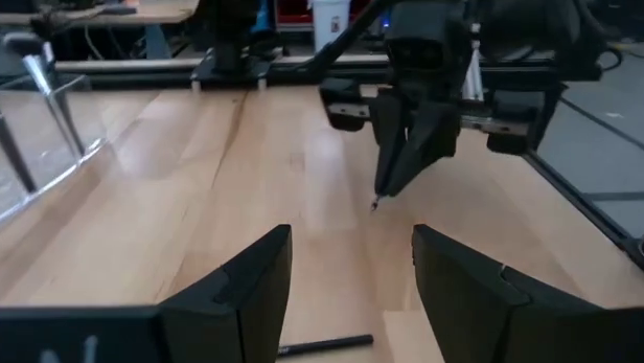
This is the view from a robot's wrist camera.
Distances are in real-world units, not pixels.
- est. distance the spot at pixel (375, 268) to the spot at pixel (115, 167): 29.4 cm.
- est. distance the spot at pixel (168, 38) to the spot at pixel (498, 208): 208.7 cm.
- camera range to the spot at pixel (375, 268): 24.9 cm.
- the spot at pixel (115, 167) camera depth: 36.1 cm.
